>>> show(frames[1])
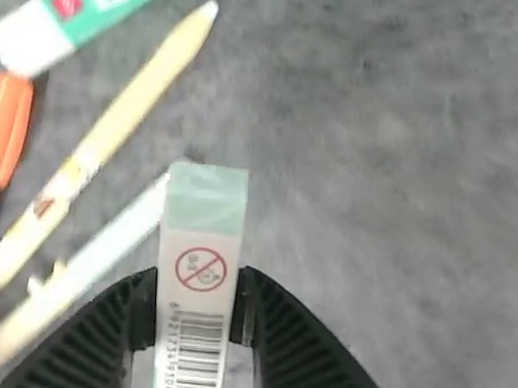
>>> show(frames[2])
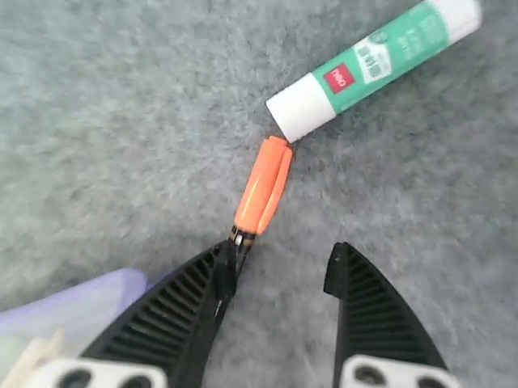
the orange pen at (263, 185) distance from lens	15.5 centimeters
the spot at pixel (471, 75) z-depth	14.9 centimeters
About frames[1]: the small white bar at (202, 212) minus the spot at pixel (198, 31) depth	-6.9 centimeters
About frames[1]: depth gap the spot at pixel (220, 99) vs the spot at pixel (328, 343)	8.5 centimeters
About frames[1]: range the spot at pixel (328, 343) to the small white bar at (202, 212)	3.6 centimeters
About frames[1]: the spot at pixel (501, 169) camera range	19.2 centimeters
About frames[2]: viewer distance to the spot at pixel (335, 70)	13.8 centimeters
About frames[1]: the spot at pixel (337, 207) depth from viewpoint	19.4 centimeters
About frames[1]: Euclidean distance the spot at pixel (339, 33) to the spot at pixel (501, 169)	7.7 centimeters
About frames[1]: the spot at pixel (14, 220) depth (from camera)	19.3 centimeters
